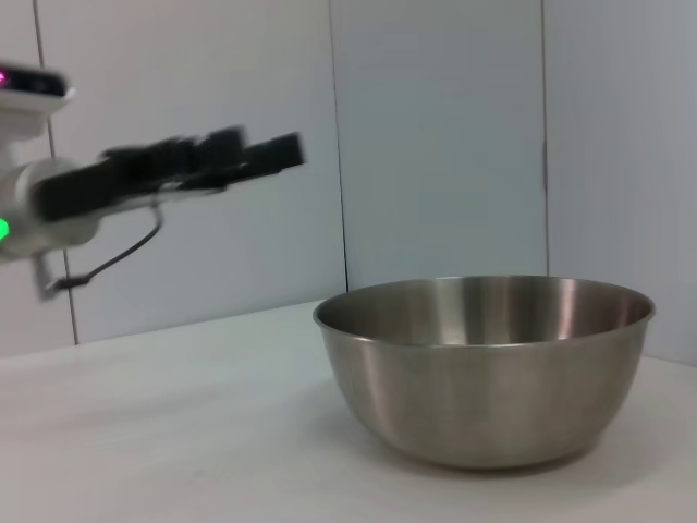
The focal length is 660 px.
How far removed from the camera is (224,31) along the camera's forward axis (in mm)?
811

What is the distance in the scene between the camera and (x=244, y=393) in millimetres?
559

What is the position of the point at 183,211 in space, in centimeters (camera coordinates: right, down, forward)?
(-21.0, -6.2, 80.6)

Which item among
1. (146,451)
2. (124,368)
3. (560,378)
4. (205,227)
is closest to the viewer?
(560,378)

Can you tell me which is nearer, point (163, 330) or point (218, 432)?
point (218, 432)

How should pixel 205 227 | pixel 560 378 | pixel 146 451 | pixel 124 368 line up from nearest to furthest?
pixel 560 378, pixel 146 451, pixel 124 368, pixel 205 227

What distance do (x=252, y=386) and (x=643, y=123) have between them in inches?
15.66

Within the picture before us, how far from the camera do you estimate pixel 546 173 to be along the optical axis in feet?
2.083

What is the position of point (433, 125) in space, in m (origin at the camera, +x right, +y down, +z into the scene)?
(0.088, -0.155, 0.745)

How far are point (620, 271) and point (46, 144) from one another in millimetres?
604

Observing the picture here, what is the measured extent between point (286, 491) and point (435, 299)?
207mm

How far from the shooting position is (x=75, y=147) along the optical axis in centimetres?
73.9

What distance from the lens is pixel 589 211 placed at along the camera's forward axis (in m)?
0.603

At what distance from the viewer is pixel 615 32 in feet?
1.834

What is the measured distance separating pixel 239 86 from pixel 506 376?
0.601m

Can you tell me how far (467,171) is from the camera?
2.347 feet

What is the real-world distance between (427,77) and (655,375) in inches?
15.69

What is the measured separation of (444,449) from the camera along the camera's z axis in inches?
14.76

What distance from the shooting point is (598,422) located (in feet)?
1.235

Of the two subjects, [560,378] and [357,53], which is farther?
[357,53]

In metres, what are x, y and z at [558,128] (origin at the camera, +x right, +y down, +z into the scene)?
(0.188, -0.126, 0.617)

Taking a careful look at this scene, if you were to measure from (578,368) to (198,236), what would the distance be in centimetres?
57.3
